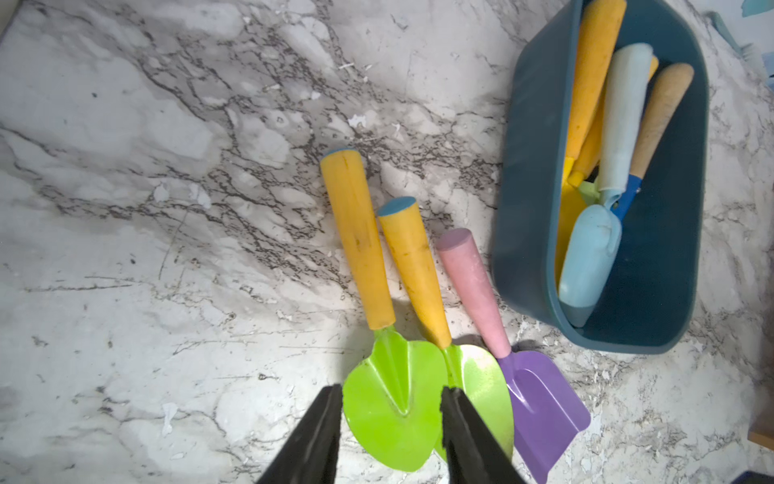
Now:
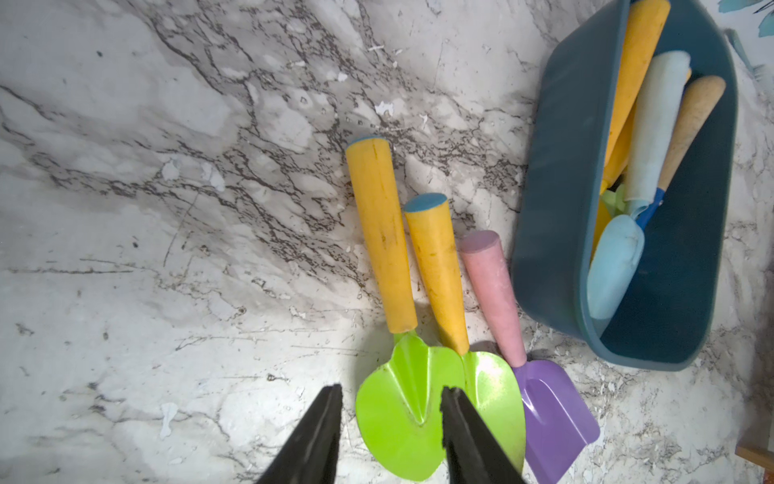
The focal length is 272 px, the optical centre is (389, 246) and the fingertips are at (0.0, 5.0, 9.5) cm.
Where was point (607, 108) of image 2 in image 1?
[564, 105]
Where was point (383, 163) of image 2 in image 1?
[353, 173]
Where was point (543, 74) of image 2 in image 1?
[513, 75]
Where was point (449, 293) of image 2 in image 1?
[425, 289]
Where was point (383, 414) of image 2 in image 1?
[368, 406]
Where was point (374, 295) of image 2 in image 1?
[356, 296]
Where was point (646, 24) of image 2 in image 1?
[603, 22]
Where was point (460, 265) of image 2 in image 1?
[439, 263]
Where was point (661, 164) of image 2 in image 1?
[631, 153]
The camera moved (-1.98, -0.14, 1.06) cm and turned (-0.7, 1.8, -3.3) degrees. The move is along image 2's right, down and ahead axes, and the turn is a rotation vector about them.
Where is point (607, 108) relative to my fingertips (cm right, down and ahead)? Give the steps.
In image 1: (564, 105)
Lens distortion: small
Corrected for the turn = (564, 105) rotated by (0.7, -1.8, 3.3) degrees = (561, 114)
Disparity in x = 561 - 607 = -46 px
Pixels from centre = 561 - 389 = 172 px
Depth = (focal length × move right - pixels from centre × move ahead) / disparity = (272 × (-1.98) - 172 × 1.06) / (-46) = (-538.56 - 182.32) / (-46) = -720.88 / (-46) = 15.7 cm
Right of the camera ≈ 12.6 cm
Down from the camera ≈ -7.5 cm
Offset = (right, down, depth) - fingertips = (12.6, -7.5, 15.7) - (0.0, 5.0, 9.5) = (12.6, -12.5, 6.2) cm
Between the fingers? no
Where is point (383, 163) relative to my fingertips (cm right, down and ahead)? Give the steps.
In image 1: (353, 173)
Lens distortion: small
Corrected for the turn = (353, 173) rotated by (0.7, -1.8, 3.3) degrees = (349, 167)
Disparity in x = 349 - 383 = -34 px
Pixels from centre = 349 - 389 = -40 px
Depth = (focal length × move right - pixels from centre × move ahead) / disparity = (272 × (-1.98) - (-40) × 1.06) / (-34) = (-538.56 - (-42.4)) / (-34) = -496.16 / (-34) = 14.6 cm
Right of the camera ≈ -0.4 cm
Down from the camera ≈ -4.2 cm
Offset = (right, down, depth) - fingertips = (-0.4, -4.2, 14.6) - (0.0, 5.0, 9.5) = (-0.4, -9.2, 5.1) cm
Between the fingers? no
